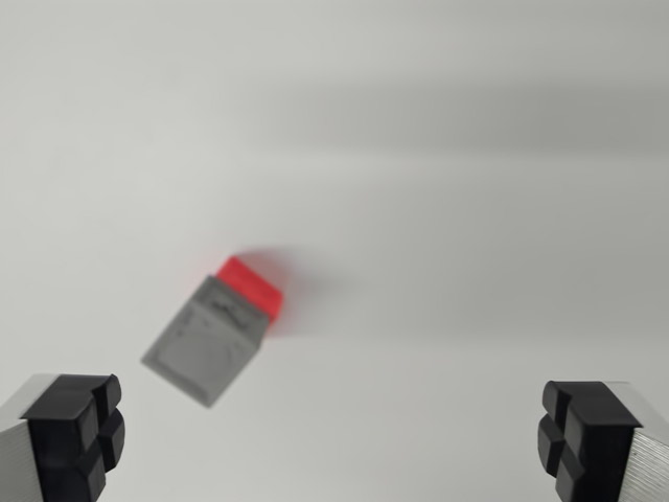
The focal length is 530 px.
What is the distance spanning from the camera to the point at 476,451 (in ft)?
1.553

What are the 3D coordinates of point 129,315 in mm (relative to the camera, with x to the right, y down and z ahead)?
(-176, 52, 439)

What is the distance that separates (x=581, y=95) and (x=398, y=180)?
0.490 ft

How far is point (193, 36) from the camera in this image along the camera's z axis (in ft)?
1.272

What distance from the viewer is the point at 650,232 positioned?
427 mm

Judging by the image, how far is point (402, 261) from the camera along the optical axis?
0.431 meters

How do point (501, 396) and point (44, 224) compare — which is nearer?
point (44, 224)

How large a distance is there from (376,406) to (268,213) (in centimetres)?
19.2

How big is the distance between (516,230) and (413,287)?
0.094 metres

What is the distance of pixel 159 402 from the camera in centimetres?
45.8

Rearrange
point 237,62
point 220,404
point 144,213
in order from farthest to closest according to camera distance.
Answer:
point 220,404
point 144,213
point 237,62

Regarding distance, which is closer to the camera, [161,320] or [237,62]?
[237,62]

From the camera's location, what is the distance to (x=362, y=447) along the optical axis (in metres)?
0.471

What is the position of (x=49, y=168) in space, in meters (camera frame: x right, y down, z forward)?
(-0.225, -0.064, 0.409)

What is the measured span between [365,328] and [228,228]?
0.140m

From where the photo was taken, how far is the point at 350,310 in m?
0.440

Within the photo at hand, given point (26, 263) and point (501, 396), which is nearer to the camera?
point (26, 263)

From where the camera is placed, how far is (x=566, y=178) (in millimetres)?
415

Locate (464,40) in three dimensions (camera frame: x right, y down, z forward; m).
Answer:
(0.089, -0.156, 0.390)

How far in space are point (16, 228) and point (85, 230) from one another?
0.054 meters

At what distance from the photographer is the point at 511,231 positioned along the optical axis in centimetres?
42.5

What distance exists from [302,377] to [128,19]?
0.308 m

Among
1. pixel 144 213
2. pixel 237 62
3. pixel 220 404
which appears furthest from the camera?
pixel 220 404
